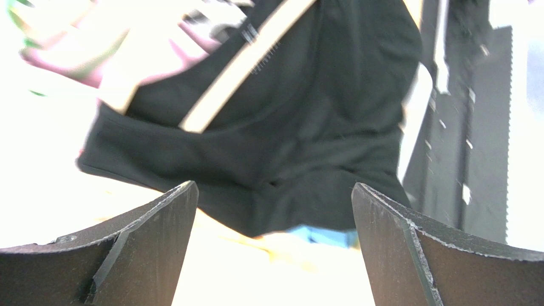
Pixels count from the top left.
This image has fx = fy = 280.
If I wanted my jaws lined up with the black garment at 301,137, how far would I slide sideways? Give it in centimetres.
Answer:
3.8cm to the right
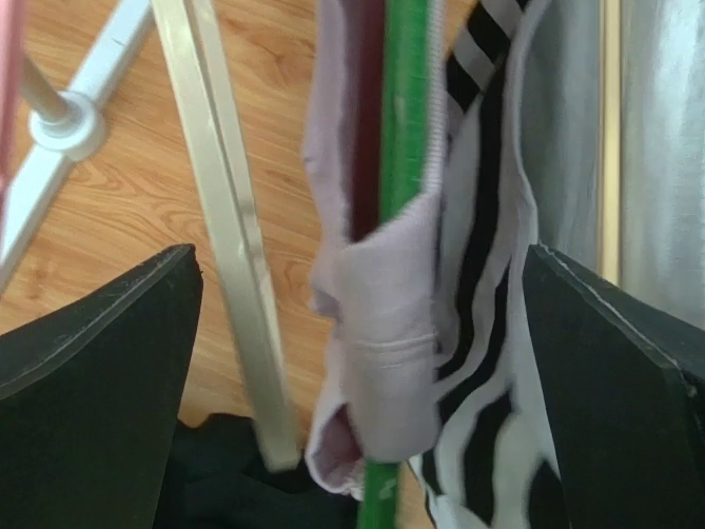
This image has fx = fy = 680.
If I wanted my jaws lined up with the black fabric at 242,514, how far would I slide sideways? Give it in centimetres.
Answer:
7.3cm to the left
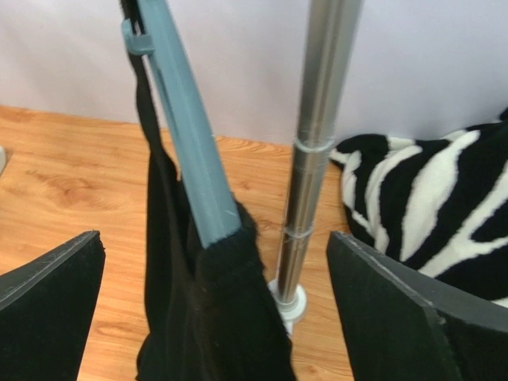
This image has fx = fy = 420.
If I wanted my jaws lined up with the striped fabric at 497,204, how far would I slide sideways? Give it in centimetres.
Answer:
27.7cm to the right
